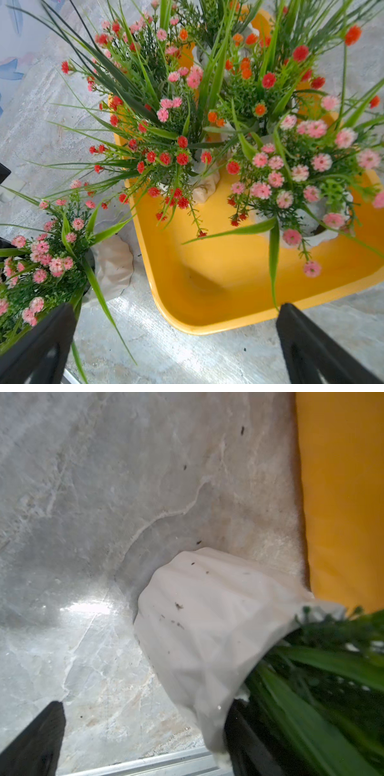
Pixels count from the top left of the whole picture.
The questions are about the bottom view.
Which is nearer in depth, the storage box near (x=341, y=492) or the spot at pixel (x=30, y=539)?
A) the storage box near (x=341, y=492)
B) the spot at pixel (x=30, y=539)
B) the spot at pixel (x=30, y=539)
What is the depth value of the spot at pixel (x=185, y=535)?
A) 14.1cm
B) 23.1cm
A) 14.1cm
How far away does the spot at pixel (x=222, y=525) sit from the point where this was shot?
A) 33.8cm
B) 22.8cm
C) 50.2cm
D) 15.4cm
D) 15.4cm
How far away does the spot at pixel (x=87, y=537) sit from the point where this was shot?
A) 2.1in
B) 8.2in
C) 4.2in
C) 4.2in
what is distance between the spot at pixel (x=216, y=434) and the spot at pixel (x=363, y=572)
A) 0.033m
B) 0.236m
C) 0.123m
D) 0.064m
C) 0.123m
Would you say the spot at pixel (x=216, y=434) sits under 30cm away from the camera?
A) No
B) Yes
B) Yes
